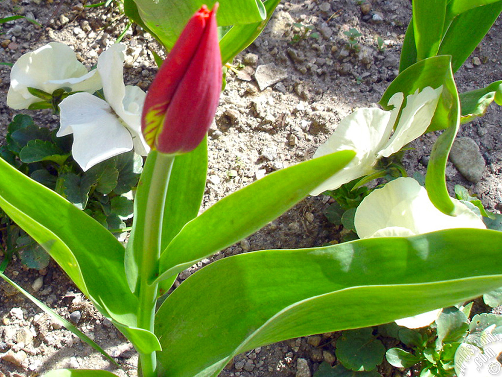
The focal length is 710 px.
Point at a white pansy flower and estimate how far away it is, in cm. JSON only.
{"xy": [408, 222], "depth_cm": 32.9}
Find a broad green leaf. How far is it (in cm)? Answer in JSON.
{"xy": [247, 211], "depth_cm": 26.1}
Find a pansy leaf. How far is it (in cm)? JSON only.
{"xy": [42, 152], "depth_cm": 38.0}
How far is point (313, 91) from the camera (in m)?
0.497
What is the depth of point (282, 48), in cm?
51.7
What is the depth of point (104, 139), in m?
0.318
